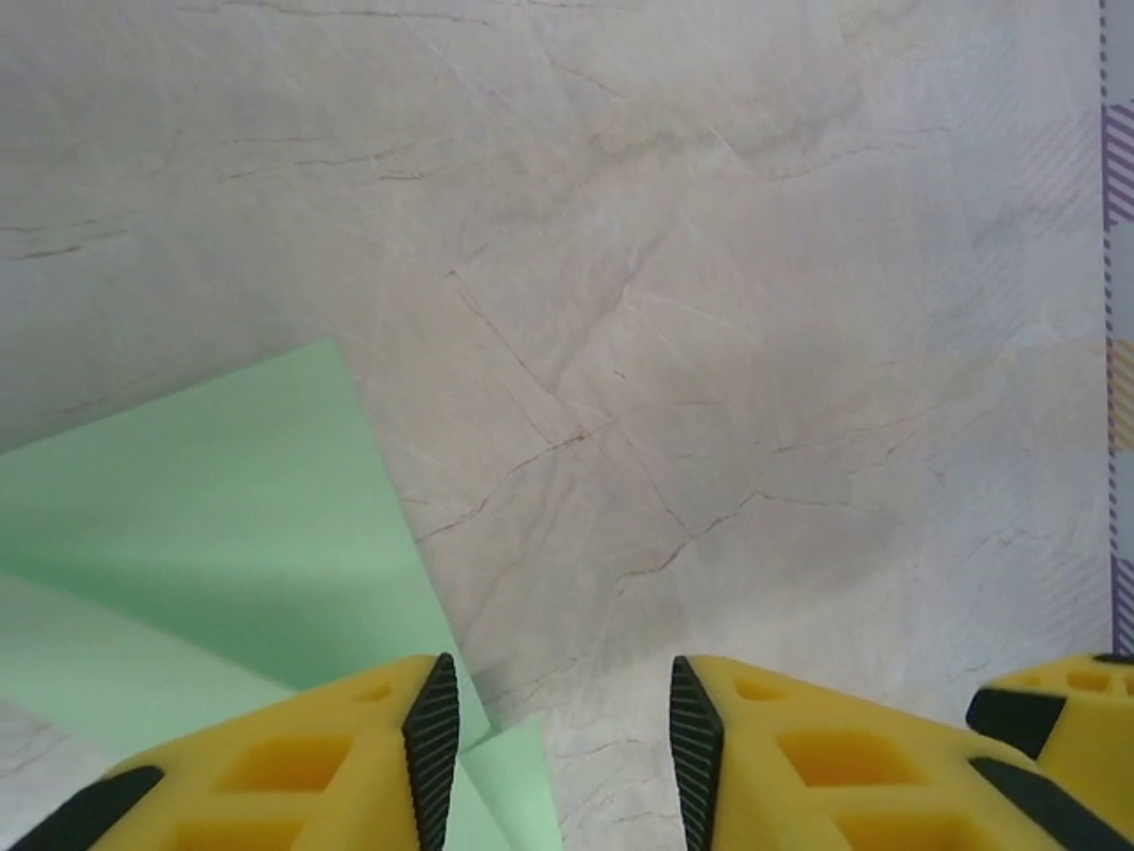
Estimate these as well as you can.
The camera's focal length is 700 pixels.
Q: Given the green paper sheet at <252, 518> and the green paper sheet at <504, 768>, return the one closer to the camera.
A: The green paper sheet at <252, 518> is nearer.
